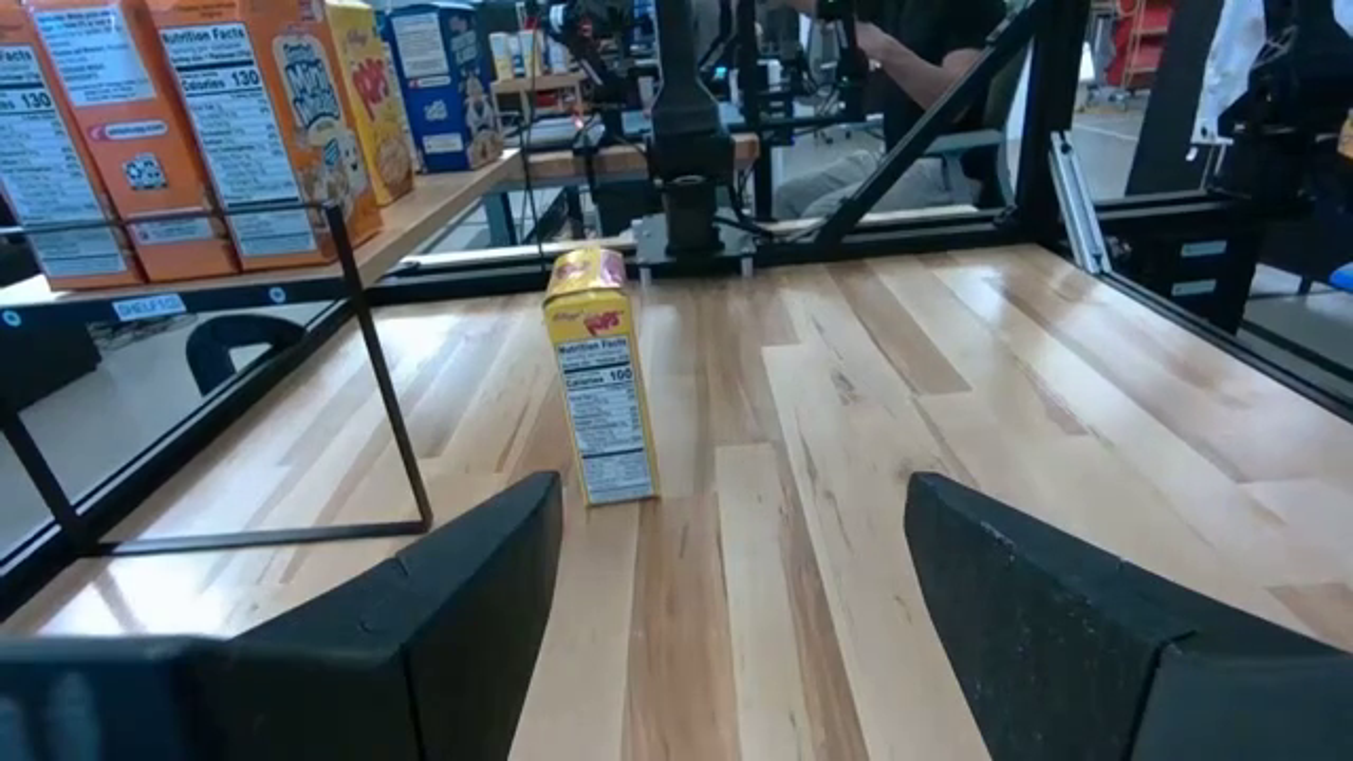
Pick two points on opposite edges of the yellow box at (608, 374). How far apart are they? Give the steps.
True span ≈ 4.0 cm
Edge pixels: (563, 383), (639, 368)
Apparent span = √((639 − 563)² + (383 − 368)²) = 77 px
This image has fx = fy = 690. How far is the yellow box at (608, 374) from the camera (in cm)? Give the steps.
Distance from the camera = focal length × true span ÷ apparent span = 690 × 4.0 ÷ 77 = 35.8 cm
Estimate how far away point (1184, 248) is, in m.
0.730
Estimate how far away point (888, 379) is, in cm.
49.0
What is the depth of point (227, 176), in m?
0.305
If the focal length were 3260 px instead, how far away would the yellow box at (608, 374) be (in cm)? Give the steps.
Distance from the camera = focal length × true span ÷ apparent span = 3260 × 4.0 ÷ 77 = 169.4 cm
